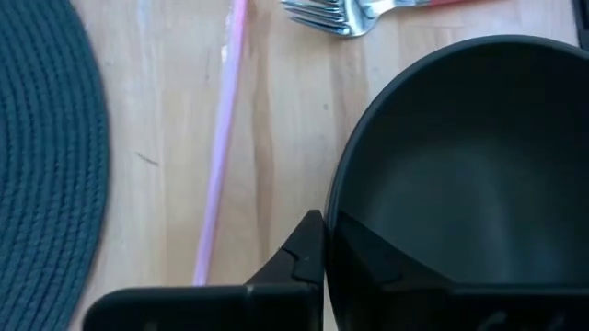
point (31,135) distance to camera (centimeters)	14.2
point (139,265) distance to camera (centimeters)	14.5
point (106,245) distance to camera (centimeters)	14.4
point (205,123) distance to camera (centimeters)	15.8
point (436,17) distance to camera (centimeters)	18.8
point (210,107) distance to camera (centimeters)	15.9
